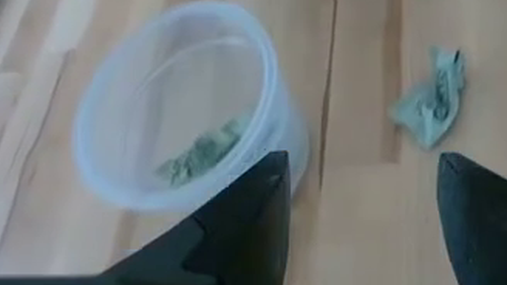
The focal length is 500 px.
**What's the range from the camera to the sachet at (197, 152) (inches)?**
Relative to the camera, the sachet at (197, 152) sits at a depth of 10.9 inches.

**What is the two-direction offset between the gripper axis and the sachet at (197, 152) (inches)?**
The in-plane displacement from the gripper axis to the sachet at (197, 152) amounts to 3.1 inches to the left and 2.9 inches down.

